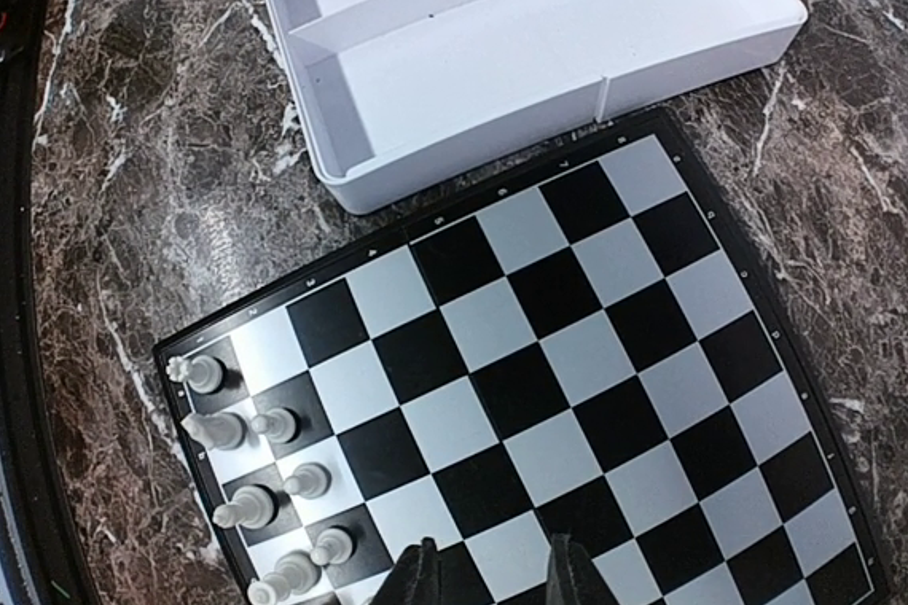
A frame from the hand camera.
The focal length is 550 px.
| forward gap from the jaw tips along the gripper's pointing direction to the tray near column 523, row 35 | 0.251 m |
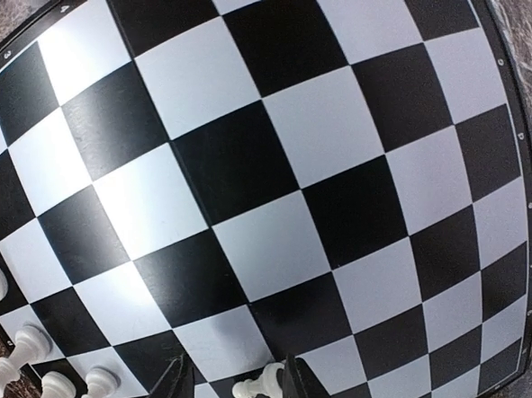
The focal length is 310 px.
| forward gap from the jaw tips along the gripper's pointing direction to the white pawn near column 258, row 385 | 0.013 m |
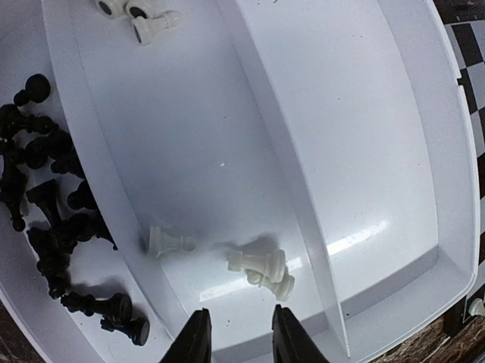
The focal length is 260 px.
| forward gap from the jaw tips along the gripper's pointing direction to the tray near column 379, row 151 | 0.067 m |
